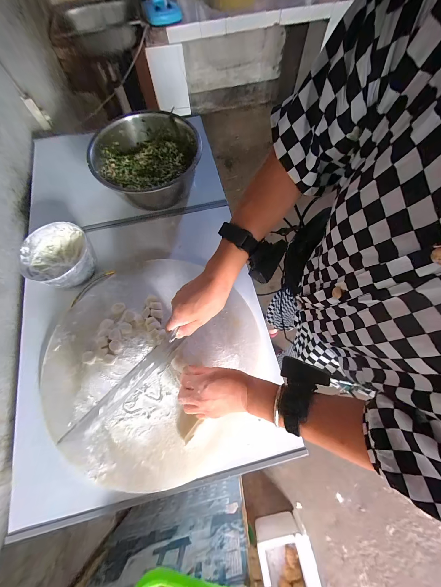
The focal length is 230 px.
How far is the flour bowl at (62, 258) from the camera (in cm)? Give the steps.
Opposite edges: (19, 254), (94, 254)
Physical span ≈ 17.2 cm
Apparent span = 94 - 19 = 75 px
Depth = focal length × physical span / apparent span = 230 × 17.2 / 75 = 52.7 cm
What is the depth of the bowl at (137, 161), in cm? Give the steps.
Opposite edges: (86, 157), (200, 157)
Physical span ≈ 30.4 cm
Apparent span = 200 - 86 = 114 px
Depth = focal length × physical span / apparent span = 230 × 30.4 / 114 = 61.3 cm
